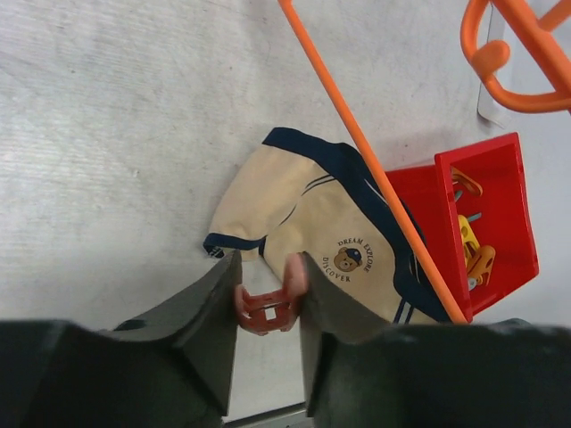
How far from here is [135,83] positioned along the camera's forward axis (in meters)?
0.232

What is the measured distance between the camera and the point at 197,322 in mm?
76

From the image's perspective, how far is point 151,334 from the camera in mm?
63

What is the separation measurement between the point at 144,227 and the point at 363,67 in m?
0.246

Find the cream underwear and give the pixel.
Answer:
(314, 217)

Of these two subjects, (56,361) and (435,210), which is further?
(435,210)

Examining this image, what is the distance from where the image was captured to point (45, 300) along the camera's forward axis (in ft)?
0.679

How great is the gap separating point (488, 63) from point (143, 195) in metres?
0.206

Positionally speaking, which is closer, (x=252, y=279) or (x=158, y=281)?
(x=158, y=281)

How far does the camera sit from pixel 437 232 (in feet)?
0.945

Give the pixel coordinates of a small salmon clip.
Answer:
(265, 309)

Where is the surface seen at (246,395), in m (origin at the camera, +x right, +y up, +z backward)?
(-0.029, -0.138, -0.270)

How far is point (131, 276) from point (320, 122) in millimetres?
196

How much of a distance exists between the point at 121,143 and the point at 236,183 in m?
0.079

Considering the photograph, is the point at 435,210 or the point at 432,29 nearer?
the point at 435,210

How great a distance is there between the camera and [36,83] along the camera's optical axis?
20.5cm

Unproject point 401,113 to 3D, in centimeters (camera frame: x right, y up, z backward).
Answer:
(12.0, 10.6, -35.6)

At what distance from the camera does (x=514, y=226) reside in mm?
336

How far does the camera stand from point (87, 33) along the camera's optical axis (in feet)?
0.716
